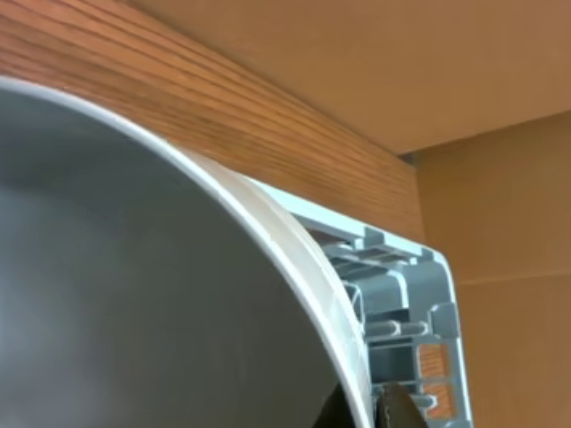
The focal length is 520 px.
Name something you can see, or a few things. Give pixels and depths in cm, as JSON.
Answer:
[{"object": "greyish bowl", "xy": [69, 287], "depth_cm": 14.5}, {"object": "table", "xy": [221, 110], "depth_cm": 38.1}]

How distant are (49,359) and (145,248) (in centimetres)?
4.2

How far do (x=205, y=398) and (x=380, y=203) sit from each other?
0.45 meters

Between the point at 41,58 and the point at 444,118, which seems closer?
the point at 41,58

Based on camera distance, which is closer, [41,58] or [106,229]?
[106,229]

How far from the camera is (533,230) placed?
1.979ft

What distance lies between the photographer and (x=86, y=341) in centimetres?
14.9

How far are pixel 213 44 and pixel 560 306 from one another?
0.48 meters

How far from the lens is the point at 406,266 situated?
0.41 m

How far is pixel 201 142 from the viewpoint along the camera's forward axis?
14.12 inches

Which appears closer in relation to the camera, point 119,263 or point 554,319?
point 119,263

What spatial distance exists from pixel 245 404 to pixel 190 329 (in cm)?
2.5

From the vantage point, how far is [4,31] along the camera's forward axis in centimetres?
26.4

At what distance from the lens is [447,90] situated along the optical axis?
47.2 cm

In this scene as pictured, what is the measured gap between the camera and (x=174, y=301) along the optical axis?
143 mm

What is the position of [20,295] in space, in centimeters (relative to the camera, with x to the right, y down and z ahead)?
(-6.6, 2.1, 14.4)

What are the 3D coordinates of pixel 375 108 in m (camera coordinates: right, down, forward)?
(0.088, -0.102, 0.499)

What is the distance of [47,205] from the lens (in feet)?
0.44
